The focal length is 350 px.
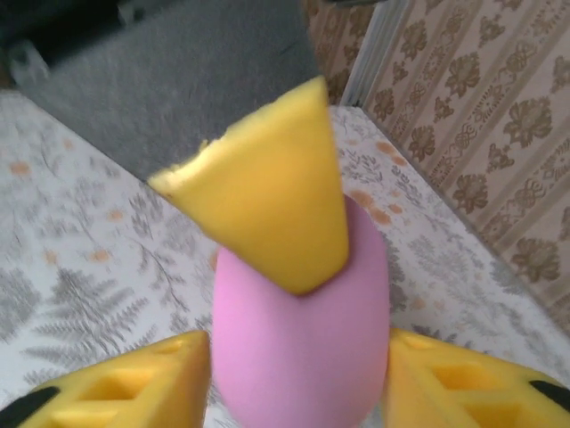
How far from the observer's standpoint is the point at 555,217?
46.6cm

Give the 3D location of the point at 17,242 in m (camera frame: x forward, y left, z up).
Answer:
(0.342, 0.269, -0.029)

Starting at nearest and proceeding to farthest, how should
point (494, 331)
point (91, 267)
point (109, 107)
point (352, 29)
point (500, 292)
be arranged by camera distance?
point (109, 107)
point (91, 267)
point (494, 331)
point (500, 292)
point (352, 29)

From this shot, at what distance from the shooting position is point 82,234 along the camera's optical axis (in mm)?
366

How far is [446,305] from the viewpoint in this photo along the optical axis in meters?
0.420

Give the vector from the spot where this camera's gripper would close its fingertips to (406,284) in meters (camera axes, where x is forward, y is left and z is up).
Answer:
(0.334, -0.145, -0.052)

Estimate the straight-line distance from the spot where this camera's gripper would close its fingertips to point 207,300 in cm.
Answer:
27.3

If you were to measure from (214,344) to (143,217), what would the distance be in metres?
0.362

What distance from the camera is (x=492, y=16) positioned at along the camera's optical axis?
522mm

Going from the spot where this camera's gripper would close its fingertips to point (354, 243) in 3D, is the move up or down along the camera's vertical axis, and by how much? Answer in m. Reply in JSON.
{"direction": "up", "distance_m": 0.029}

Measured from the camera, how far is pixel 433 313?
406 millimetres

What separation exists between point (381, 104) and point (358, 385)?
76.3cm

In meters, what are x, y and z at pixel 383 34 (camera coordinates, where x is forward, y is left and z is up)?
(0.709, -0.197, 0.368)

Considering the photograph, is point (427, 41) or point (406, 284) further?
point (427, 41)

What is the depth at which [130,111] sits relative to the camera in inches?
2.33

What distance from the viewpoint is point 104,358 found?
0.288 meters

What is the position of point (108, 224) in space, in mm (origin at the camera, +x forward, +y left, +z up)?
(384, 199, -12)

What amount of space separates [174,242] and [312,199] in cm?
35.2

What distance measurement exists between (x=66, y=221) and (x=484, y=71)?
2.031 ft

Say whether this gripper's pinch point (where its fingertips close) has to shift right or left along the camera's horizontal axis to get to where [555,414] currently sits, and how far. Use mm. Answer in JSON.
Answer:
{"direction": "right", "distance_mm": 40}

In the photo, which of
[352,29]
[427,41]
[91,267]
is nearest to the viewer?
[91,267]

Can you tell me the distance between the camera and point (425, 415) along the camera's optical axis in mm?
61

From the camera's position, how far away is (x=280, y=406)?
0.073 m

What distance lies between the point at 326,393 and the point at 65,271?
0.342 m

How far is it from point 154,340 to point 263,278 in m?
0.278

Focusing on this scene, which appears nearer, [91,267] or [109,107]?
[109,107]
